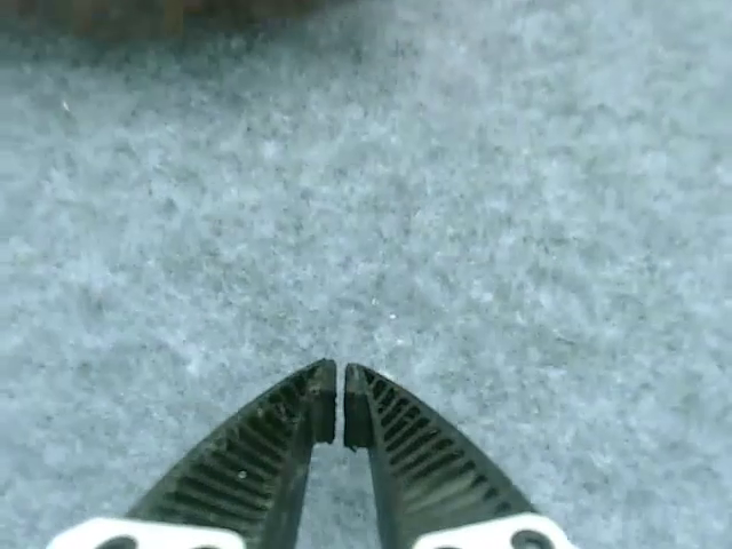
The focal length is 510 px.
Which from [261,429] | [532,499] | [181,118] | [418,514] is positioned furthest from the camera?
[181,118]

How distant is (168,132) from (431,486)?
129mm

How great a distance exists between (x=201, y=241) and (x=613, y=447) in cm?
12.4

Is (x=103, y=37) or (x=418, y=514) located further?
(x=103, y=37)

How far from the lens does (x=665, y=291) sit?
0.137 metres

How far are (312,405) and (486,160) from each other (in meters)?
0.085

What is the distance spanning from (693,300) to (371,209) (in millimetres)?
90

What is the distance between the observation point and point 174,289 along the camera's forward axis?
148 mm

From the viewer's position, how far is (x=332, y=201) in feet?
0.490

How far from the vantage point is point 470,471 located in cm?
8.9

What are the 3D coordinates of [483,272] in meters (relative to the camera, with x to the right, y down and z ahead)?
(0.029, -0.001, 0.142)

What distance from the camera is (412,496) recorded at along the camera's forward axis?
84 millimetres

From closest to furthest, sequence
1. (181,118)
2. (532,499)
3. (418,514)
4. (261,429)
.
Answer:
(418,514), (261,429), (532,499), (181,118)

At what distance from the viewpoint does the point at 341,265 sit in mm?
145

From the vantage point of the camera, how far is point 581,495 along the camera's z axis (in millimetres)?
130

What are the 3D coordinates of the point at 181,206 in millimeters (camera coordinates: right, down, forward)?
(-58, -20, 152)

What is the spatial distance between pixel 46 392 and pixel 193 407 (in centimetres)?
4.3

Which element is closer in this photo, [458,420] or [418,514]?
[418,514]

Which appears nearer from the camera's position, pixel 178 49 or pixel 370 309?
pixel 370 309

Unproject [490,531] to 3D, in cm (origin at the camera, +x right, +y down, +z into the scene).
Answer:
(1.6, 3.6, 7.3)

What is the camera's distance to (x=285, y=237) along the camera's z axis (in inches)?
5.84

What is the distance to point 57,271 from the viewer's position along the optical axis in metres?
0.151

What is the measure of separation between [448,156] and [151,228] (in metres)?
0.089
